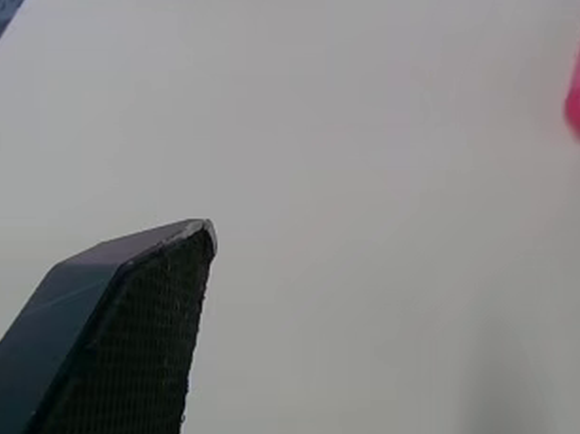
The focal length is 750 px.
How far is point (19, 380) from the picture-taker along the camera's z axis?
6.4 centimetres

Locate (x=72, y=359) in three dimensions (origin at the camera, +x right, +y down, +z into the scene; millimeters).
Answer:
(-18, 12, 66)

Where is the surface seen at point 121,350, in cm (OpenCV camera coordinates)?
(-1.5, 1.2, 7.3)

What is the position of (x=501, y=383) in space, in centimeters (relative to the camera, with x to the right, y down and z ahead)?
(5.2, 4.1, 17.9)

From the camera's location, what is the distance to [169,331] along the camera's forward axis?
87 mm

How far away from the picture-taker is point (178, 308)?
9.0cm

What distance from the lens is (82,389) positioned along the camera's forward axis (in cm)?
6.6

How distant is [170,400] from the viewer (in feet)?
0.284

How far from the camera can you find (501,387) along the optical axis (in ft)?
0.588

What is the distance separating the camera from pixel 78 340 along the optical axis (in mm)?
67

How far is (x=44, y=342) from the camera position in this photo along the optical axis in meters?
0.068

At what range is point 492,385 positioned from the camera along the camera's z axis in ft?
0.591
